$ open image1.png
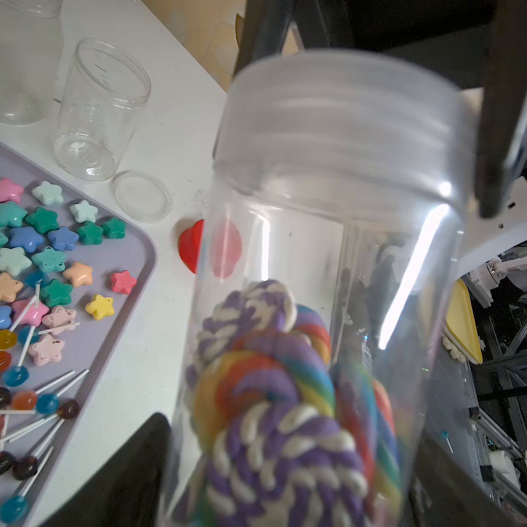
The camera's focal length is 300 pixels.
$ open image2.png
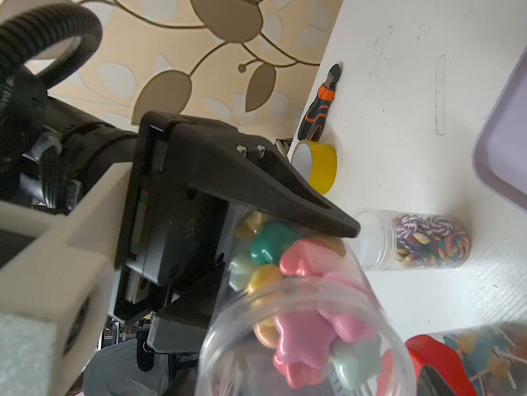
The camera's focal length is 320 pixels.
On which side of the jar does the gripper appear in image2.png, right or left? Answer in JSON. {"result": "left"}
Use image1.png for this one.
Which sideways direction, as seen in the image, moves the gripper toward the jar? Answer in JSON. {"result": "left"}
